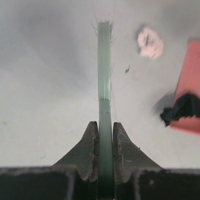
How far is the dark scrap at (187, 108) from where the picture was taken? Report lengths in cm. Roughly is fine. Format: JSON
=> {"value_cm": 33}
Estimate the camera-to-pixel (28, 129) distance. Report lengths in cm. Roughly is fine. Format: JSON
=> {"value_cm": 34}
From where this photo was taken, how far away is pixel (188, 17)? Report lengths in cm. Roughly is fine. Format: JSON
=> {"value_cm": 35}
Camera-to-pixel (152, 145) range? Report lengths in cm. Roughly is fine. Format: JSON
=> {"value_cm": 35}
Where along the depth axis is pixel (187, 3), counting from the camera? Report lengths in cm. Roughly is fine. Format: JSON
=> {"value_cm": 35}
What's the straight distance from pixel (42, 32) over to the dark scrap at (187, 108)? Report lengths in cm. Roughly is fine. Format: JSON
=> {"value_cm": 25}
